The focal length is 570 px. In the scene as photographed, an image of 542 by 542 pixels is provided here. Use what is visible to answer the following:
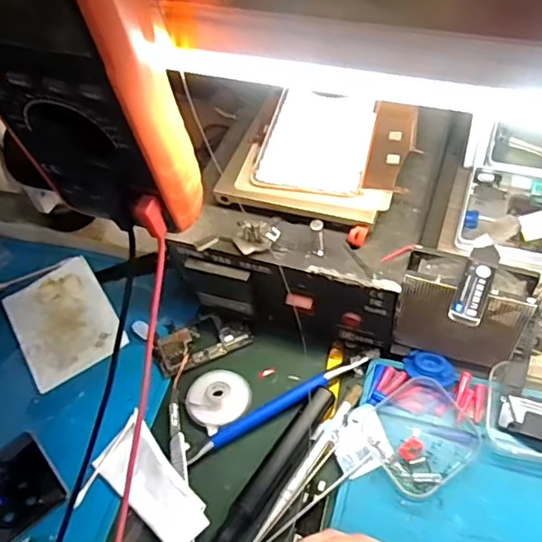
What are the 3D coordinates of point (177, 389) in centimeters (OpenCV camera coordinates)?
(-6.7, 8.7, 41.5)

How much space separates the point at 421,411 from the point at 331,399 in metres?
0.062

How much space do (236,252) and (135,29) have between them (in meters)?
0.170

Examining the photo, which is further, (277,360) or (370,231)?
(277,360)

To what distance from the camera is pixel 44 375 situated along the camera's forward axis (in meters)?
0.434

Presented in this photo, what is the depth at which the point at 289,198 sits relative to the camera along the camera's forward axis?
0.379 metres

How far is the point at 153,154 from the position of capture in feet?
0.893

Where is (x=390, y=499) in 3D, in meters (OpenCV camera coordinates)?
(0.076, 0.144, 0.350)

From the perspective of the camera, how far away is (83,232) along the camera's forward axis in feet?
1.647

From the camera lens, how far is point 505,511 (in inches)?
13.30

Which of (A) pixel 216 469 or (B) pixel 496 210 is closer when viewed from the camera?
(A) pixel 216 469

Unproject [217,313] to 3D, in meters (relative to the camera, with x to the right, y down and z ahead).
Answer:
(-0.041, 0.035, 0.451)

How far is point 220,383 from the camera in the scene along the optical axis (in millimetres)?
409

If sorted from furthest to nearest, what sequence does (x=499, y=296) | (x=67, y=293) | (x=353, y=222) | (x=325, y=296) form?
1. (x=67, y=293)
2. (x=325, y=296)
3. (x=353, y=222)
4. (x=499, y=296)

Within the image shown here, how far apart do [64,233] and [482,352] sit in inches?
14.13

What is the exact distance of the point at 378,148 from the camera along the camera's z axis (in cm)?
39.2

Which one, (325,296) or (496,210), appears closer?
(325,296)

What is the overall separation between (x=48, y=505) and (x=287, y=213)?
0.248 m

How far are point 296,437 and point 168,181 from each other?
0.623 ft

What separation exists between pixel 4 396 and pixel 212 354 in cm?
15.4

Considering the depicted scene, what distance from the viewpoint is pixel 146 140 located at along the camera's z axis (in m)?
0.264

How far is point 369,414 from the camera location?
37.9 centimetres

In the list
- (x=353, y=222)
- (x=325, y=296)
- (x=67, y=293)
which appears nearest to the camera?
(x=353, y=222)
